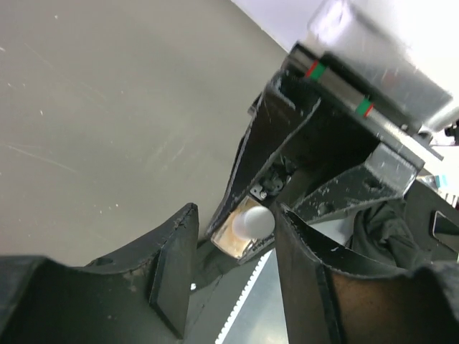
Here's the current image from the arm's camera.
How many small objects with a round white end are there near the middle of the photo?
There is one.
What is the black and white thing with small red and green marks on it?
It looks like part of another robot arm.
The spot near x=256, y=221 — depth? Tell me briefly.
The spot near x=256, y=221 sits about 13.5 cm away.
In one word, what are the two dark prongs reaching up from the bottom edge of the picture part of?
Gripper
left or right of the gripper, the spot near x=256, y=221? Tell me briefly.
Hmm, right.
